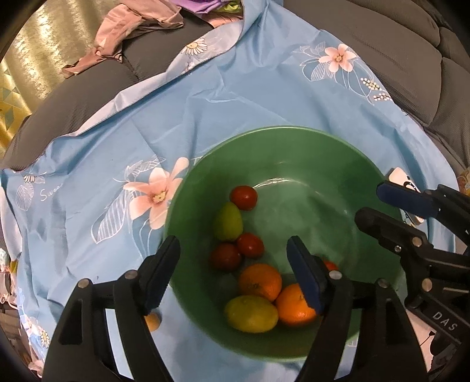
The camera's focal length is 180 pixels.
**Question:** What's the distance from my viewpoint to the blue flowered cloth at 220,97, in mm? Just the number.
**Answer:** 337

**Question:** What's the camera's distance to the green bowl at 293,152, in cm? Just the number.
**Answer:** 18.5

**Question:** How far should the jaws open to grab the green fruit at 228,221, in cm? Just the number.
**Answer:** 3.1

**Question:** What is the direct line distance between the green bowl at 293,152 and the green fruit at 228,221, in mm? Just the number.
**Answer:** 101

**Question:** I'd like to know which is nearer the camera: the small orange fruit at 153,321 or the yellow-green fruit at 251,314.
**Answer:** yellow-green fruit

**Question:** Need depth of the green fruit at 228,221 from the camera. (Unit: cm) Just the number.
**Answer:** 18.1

